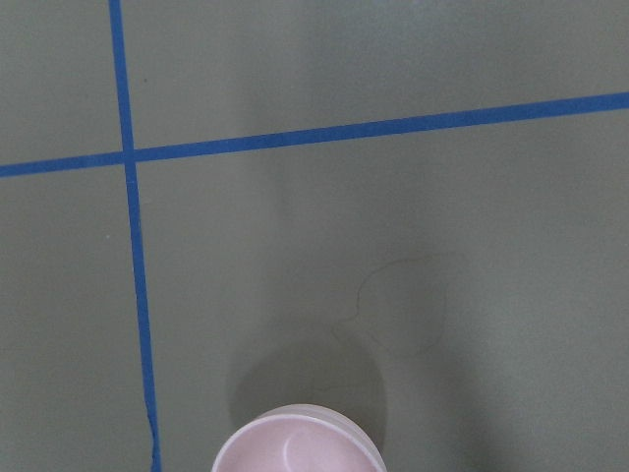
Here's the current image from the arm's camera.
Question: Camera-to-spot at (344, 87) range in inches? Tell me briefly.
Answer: Somewhere near 12.8 inches.

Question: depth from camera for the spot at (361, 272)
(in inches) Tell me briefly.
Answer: It's about 13.2 inches away.

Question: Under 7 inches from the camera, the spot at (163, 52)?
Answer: nope

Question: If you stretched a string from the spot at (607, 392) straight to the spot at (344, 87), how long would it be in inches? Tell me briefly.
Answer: 10.9 inches or so.

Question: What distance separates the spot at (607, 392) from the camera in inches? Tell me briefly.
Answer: Somewhere near 12.0 inches.

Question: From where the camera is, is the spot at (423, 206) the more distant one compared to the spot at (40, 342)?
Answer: nope

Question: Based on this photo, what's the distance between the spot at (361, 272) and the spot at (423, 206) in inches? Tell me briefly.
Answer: The distance is about 2.6 inches.

